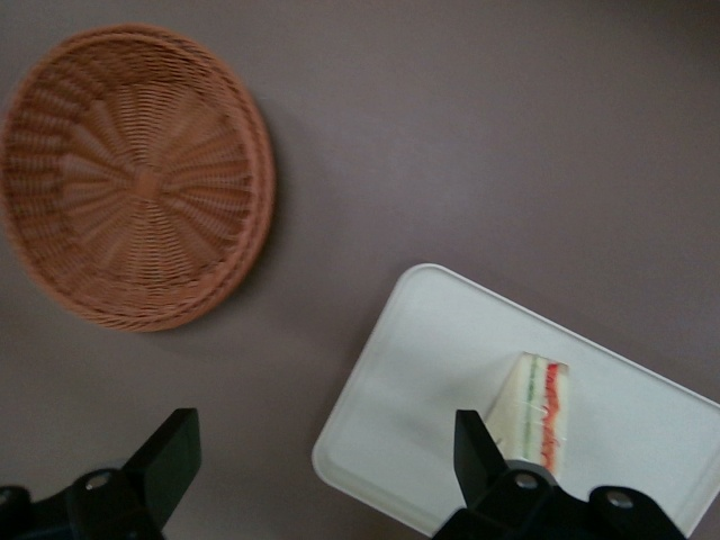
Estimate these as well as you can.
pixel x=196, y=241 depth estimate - 46.0 centimetres.
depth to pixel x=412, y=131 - 44.1 centimetres.
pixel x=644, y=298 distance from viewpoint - 43.0 centimetres.
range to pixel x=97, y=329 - 49.7 centimetres.
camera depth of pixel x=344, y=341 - 46.7 centimetres.
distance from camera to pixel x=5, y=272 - 50.4 centimetres.
